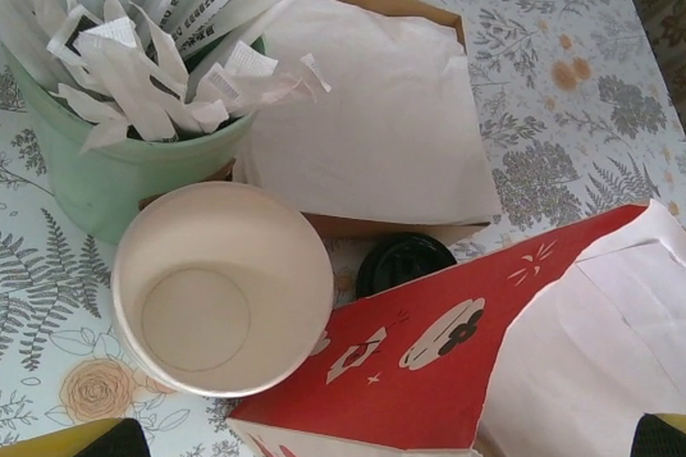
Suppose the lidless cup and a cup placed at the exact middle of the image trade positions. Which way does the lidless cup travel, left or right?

Right

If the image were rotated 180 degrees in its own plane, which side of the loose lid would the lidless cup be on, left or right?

Right

